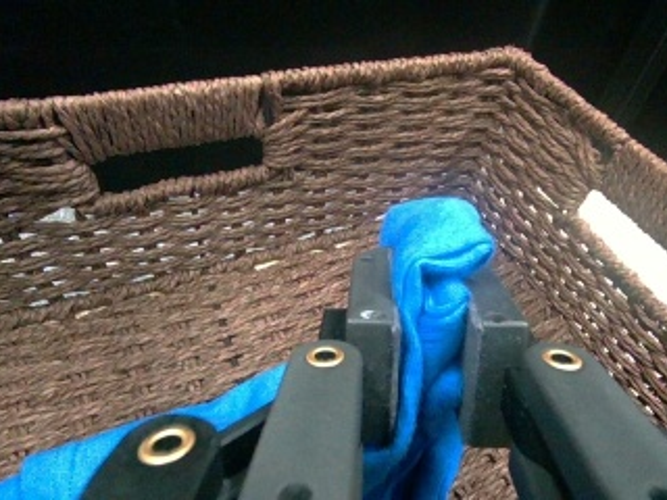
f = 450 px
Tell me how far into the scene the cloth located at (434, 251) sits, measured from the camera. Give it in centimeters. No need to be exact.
9 cm
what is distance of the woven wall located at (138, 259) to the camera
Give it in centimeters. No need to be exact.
26 cm
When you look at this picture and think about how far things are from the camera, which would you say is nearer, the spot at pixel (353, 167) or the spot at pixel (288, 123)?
the spot at pixel (288, 123)
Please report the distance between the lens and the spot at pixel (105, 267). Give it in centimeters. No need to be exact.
25 cm
